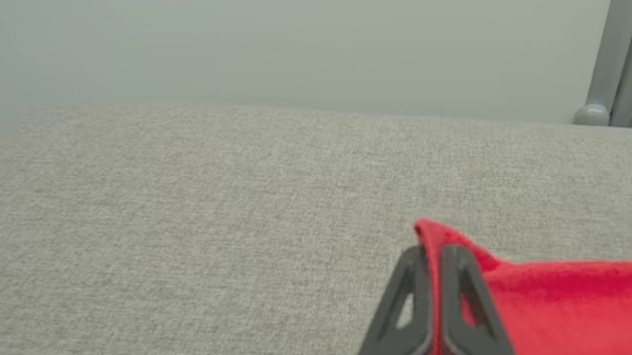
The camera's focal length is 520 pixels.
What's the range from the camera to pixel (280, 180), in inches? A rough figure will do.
10 in.
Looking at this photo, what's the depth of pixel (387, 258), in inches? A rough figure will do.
8 in.
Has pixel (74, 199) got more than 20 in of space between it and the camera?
No.
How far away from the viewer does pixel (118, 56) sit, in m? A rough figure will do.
0.64 m.
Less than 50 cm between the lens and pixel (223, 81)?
No.
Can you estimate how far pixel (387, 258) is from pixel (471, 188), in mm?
60 mm.
